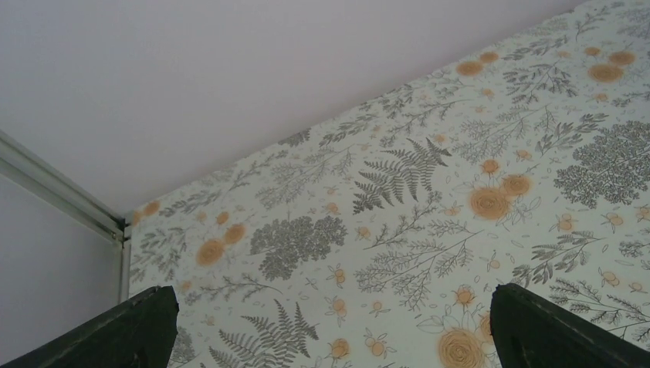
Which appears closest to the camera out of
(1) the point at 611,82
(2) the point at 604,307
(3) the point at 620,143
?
(2) the point at 604,307

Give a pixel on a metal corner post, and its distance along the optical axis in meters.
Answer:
(59, 195), 0.472 meters

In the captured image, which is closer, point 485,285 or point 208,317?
point 485,285

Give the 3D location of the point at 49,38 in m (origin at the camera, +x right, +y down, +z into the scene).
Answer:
(-0.300, -0.158, 0.360)

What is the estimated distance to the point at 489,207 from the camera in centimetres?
39.0

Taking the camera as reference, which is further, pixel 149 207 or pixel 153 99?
pixel 149 207

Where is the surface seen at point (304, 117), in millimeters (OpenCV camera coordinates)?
(-34, -110, 555)

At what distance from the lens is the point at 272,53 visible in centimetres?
45.8

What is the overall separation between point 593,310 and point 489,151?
0.691 feet

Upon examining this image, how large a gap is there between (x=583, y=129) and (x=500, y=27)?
0.799 feet

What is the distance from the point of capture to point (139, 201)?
55.9 cm

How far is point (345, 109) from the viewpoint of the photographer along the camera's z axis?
56.9 centimetres

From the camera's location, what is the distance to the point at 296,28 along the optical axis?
443mm

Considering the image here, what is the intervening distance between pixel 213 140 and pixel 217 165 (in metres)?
0.051

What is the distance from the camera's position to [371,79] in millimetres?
548

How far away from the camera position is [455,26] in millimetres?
529

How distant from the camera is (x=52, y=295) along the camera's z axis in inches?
15.78

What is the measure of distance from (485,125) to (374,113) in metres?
0.167
